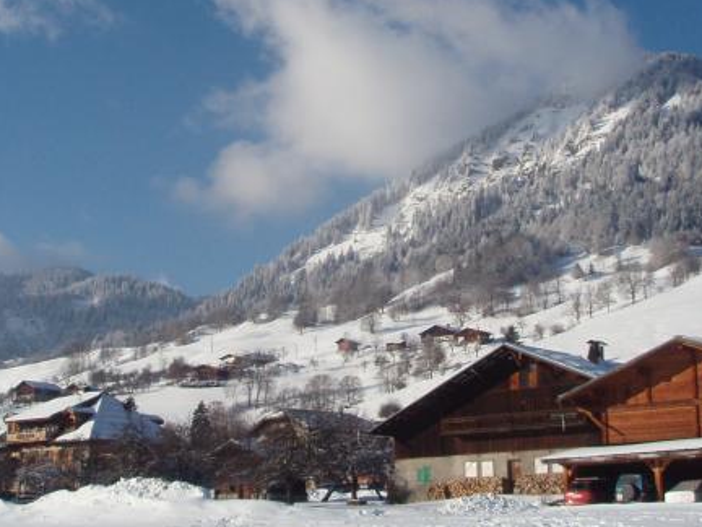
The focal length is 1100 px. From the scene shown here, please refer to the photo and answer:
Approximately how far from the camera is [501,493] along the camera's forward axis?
49.1 metres

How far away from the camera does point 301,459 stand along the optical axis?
62.5 m

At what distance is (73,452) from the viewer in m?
77.3

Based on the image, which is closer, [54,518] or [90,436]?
[54,518]

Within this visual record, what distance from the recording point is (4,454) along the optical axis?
79298mm

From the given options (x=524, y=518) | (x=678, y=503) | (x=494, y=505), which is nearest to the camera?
(x=524, y=518)

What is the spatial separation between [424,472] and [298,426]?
14.4 m

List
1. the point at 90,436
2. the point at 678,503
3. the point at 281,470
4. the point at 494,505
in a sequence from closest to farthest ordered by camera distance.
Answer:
1. the point at 678,503
2. the point at 494,505
3. the point at 281,470
4. the point at 90,436

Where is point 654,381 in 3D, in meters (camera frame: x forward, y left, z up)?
(43.74, -11.89, -4.59)

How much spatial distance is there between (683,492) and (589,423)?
11137 mm

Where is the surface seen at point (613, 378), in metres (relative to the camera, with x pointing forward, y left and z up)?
(44.71, -10.53, -4.57)

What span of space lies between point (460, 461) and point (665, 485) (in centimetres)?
1214

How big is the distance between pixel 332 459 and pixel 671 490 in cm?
2666

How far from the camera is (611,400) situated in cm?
4486

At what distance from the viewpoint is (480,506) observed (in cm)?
3851

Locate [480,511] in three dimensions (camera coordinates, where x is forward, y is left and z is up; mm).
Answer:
(35783, -4122, -7892)

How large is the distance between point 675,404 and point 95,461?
131ft

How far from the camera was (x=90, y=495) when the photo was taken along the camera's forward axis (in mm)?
37171

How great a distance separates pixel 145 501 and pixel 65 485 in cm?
3313

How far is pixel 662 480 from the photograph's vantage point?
39.3m

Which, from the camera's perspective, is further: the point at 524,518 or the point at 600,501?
the point at 600,501

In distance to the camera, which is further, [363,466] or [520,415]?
[363,466]

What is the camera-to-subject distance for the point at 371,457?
63.8 metres
